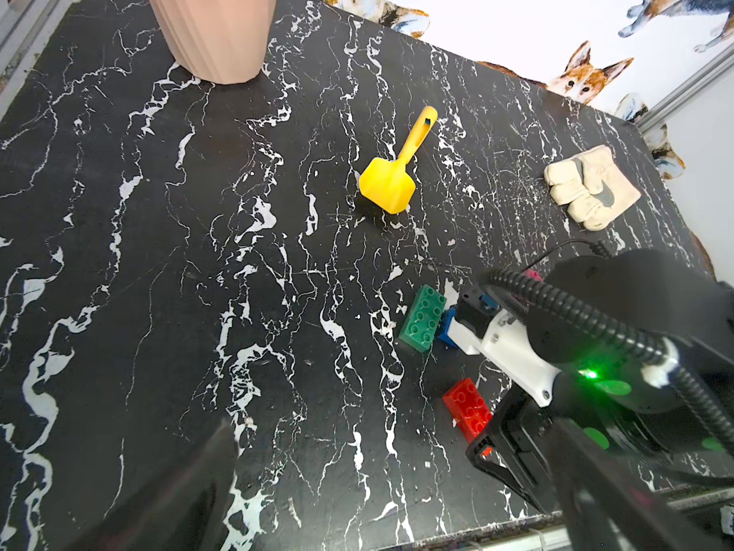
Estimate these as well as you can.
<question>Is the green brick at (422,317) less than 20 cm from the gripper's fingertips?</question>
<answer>no</answer>
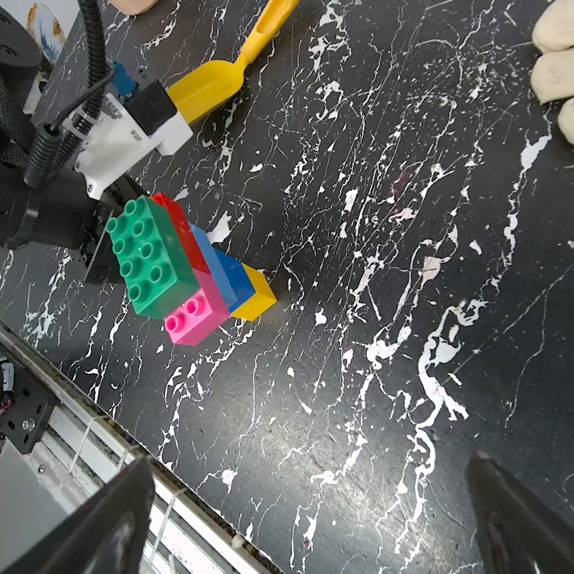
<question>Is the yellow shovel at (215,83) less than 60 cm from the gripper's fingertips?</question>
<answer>yes</answer>
